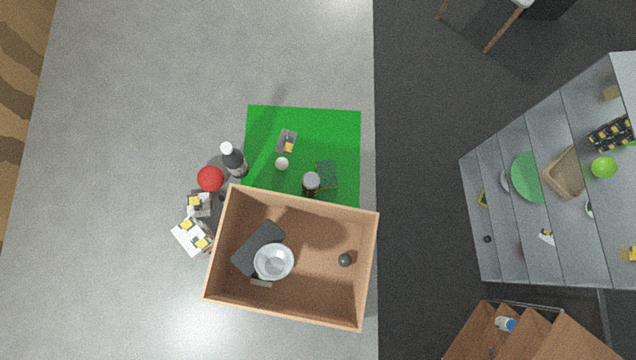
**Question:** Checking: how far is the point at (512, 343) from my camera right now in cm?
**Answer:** around 159.1 cm

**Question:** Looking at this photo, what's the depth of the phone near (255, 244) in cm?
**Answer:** around 100.2 cm

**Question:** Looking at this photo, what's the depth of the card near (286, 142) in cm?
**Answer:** around 123.5 cm

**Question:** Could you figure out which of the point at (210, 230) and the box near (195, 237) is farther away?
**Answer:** the point at (210, 230)

